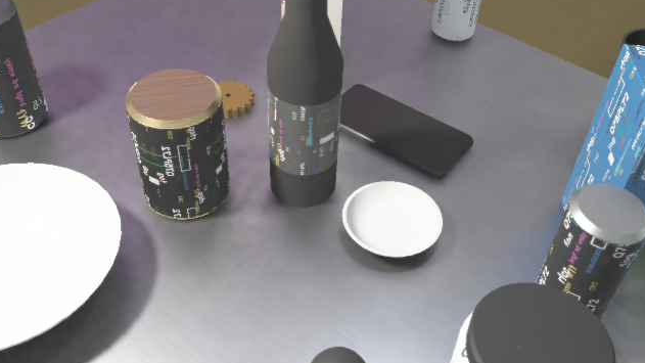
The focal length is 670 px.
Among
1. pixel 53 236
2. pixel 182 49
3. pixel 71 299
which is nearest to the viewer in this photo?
pixel 71 299

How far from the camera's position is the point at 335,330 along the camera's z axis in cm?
51.3

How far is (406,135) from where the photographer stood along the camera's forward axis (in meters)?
0.66

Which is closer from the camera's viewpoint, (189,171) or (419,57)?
(189,171)

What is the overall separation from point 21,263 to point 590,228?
0.42 meters

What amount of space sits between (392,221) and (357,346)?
0.13m

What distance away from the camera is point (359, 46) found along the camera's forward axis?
784mm

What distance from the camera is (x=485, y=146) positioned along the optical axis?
667 mm

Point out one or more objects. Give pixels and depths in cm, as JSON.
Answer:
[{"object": "jar", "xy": [528, 359], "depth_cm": 34.8}, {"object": "phone", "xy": [403, 131], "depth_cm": 66.6}]

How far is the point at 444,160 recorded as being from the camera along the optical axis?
0.64m

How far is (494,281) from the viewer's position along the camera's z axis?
0.55 meters

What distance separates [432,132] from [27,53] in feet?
1.26

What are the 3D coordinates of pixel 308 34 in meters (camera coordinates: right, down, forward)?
(-0.010, -0.107, 0.488)

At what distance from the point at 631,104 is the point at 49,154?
0.50 metres

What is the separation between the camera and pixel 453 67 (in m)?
0.76

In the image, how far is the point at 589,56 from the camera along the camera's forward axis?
85.45 inches

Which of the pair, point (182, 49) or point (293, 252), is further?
point (182, 49)

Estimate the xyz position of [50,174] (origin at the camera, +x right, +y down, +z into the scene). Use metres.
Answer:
(-0.224, -0.006, 0.570)
